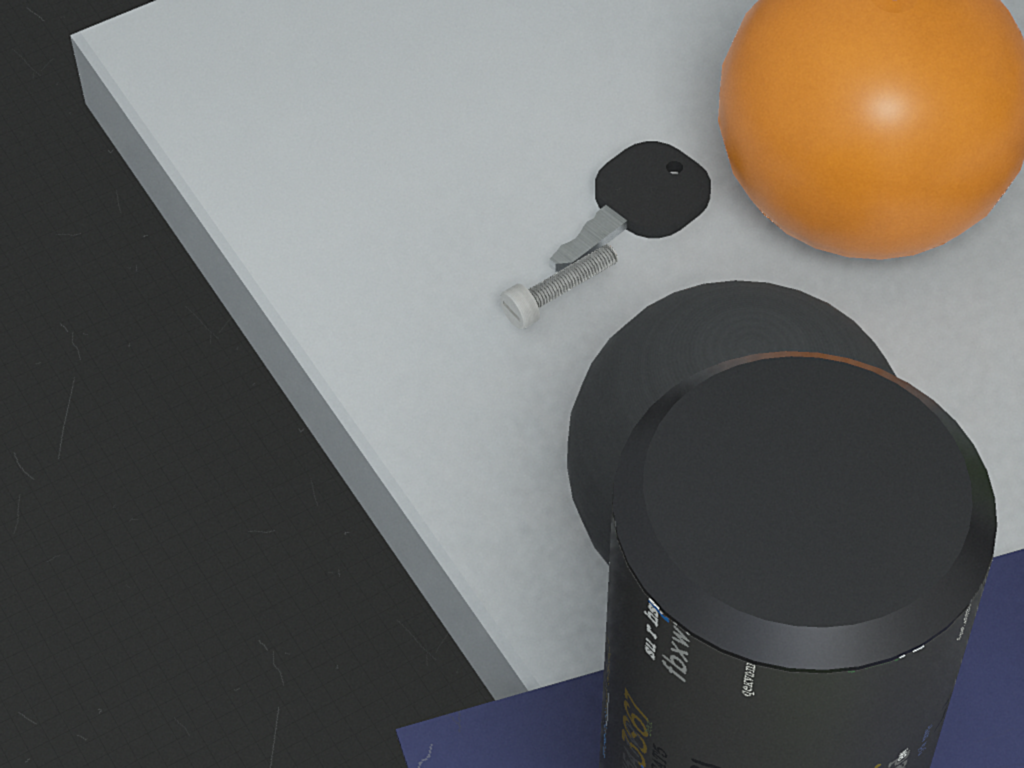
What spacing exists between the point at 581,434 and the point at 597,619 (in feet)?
0.161

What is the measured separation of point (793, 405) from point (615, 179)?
21.0 cm

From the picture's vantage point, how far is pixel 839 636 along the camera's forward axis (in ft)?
0.973

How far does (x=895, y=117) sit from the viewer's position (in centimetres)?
46.4

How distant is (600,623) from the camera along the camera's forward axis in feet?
1.491

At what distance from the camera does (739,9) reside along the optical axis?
56.0 centimetres

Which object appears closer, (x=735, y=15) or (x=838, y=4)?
(x=838, y=4)

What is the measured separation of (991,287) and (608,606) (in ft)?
0.673

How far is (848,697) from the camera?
0.304 m

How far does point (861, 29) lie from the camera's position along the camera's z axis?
1.534 feet

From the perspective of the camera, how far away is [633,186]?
52.0 centimetres

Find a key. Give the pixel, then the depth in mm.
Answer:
(640, 198), 518 mm

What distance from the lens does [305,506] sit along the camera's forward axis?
123.0 centimetres

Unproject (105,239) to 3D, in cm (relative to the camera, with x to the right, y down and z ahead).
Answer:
(-24.2, -8.6, 134.6)

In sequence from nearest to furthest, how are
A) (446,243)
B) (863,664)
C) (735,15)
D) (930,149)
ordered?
(863,664), (930,149), (446,243), (735,15)

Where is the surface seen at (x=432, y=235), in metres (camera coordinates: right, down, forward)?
(-0.018, -0.034, 0.517)

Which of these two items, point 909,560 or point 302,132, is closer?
point 909,560
